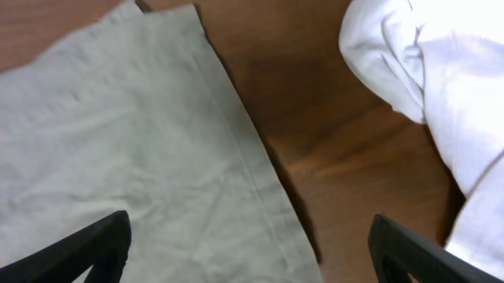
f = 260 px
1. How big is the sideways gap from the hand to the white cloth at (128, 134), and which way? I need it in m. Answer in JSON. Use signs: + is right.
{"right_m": -0.104}
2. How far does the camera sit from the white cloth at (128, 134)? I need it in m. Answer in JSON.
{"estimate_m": 0.219}
